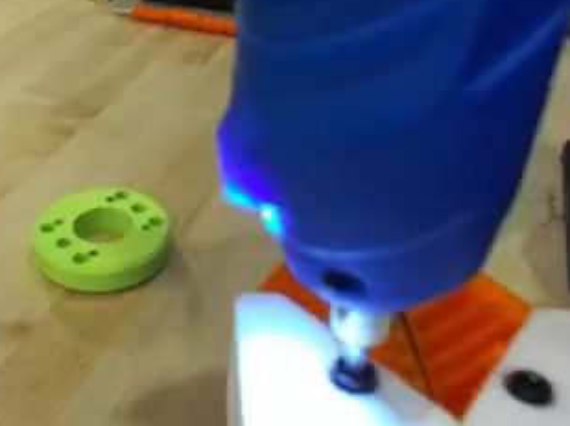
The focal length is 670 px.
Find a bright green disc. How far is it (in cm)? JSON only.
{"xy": [104, 229], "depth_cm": 45.2}
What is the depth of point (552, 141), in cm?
58.0
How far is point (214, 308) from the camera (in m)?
0.40
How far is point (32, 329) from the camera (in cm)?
38.6
